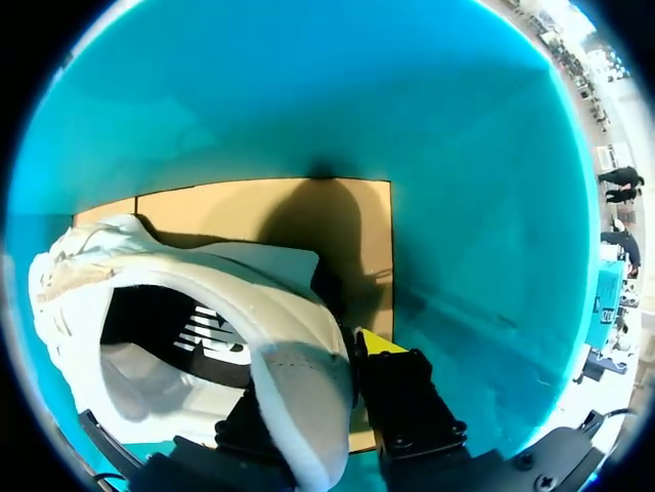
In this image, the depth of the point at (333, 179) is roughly 143 millimeters.
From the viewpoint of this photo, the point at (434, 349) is 103 millimeters away.
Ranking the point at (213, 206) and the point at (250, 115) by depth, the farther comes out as the point at (213, 206).
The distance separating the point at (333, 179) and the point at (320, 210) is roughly 23 millimeters.
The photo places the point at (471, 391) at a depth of 69 millimeters.
